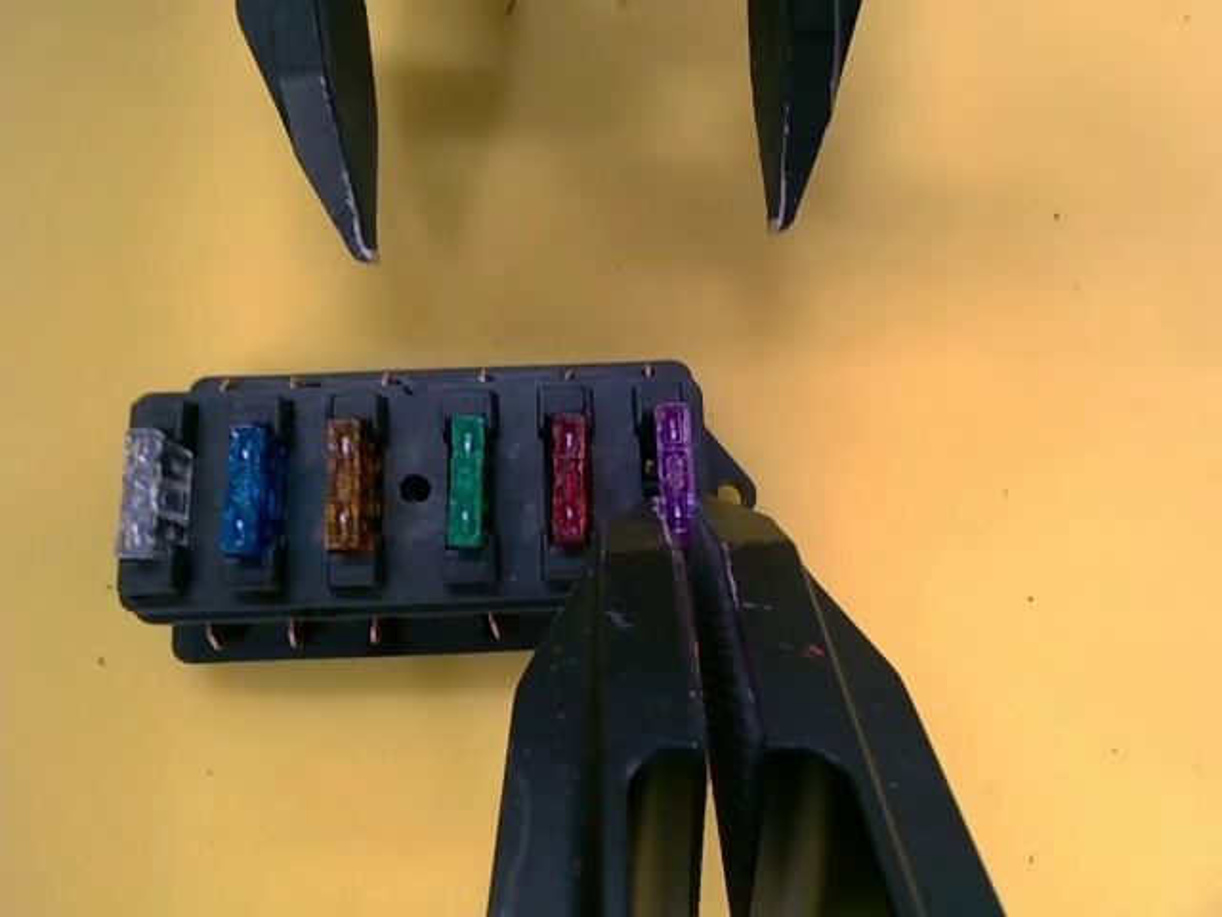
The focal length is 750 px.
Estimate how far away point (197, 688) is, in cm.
13.5
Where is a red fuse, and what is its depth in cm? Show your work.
Pixel: (569, 430)
Edge pixels: (570, 413), (570, 547)
Apparent size = 547 - 413 = 134 px
Real size ≈ 2.1 cm
Distance = focal length × real size / apparent size = 750 × 2.1 / 134 = 11.8 cm
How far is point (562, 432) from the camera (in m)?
0.120
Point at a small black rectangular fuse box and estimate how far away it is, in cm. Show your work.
Pixel: (413, 472)
Edge pixels: (430, 372), (440, 652)
Apparent size = √((440 - 430)² + (652 - 372)²) = 280 px
Real size ≈ 4.8 cm
Distance = focal length × real size / apparent size = 750 × 4.8 / 280 = 12.9 cm
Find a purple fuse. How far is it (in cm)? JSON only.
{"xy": [673, 419], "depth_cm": 11.6}
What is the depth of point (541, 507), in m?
0.119
